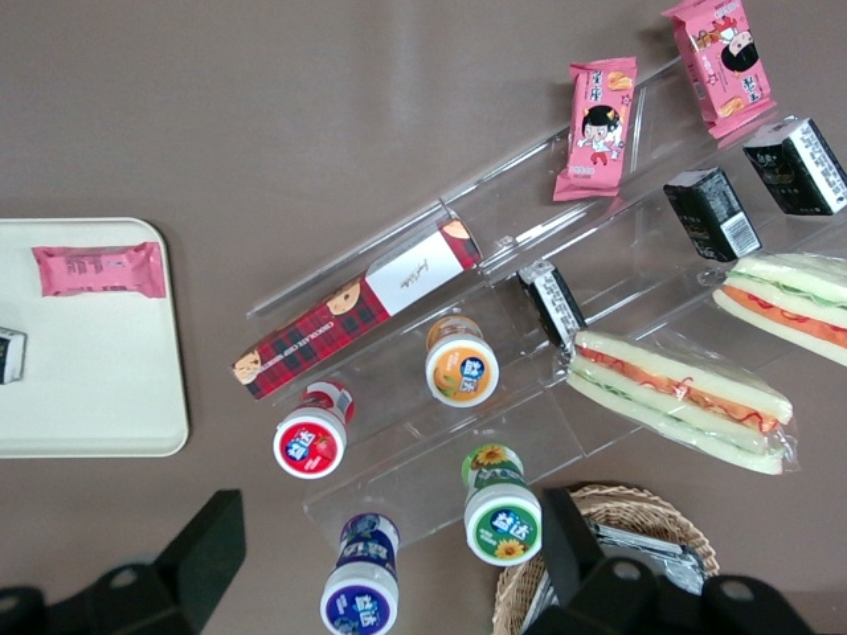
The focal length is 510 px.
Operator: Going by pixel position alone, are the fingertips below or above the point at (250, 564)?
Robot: above
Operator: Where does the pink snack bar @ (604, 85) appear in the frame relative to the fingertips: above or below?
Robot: above
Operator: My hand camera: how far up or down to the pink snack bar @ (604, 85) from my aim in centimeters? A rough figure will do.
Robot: up by 22 cm
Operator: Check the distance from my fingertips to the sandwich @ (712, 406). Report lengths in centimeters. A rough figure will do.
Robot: 26 cm
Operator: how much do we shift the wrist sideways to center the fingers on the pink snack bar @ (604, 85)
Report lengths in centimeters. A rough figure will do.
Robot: right by 16 cm
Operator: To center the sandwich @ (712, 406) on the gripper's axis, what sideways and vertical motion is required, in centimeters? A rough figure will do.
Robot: right by 19 cm, down by 3 cm
